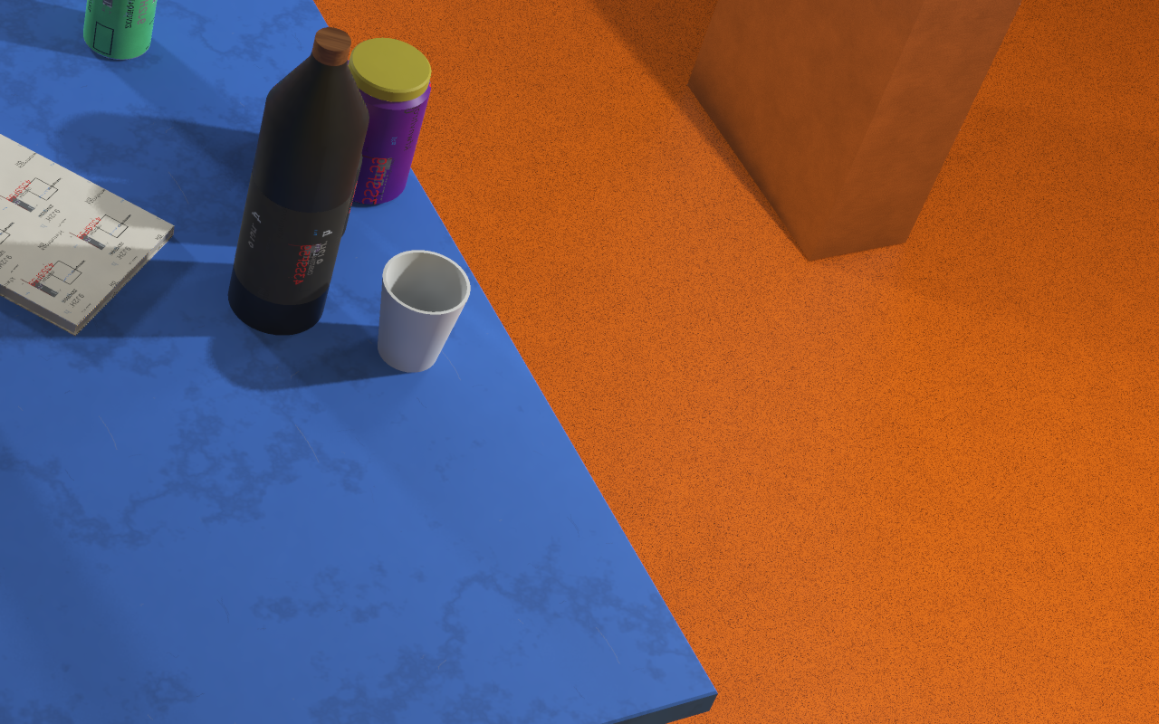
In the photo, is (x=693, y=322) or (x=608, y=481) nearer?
(x=608, y=481)

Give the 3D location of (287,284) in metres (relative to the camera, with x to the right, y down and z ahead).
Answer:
(-0.257, -0.068, 2.078)

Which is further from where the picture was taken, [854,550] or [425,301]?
[854,550]

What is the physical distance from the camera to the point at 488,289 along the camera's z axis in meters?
3.273

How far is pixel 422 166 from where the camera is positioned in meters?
3.411

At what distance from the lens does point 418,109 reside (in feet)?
7.202

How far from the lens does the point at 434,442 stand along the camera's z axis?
6.836 feet

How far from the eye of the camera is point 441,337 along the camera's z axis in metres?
2.102

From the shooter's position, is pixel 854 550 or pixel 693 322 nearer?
pixel 854 550

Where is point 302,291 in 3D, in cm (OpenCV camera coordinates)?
(-24.5, -6.2, 209.0)

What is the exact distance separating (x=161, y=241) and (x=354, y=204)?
0.200 metres

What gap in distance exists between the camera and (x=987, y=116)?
12.544ft

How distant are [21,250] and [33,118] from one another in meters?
0.192

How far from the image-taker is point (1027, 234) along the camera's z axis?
11.949ft

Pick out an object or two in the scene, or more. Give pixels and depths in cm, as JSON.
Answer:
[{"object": "bottle", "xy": [300, 191], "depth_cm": 199.8}, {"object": "cup", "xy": [419, 308], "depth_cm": 215.1}]

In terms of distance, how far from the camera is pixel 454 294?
6.956 ft

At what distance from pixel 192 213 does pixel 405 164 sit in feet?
0.675

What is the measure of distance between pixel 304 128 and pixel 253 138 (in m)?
0.350
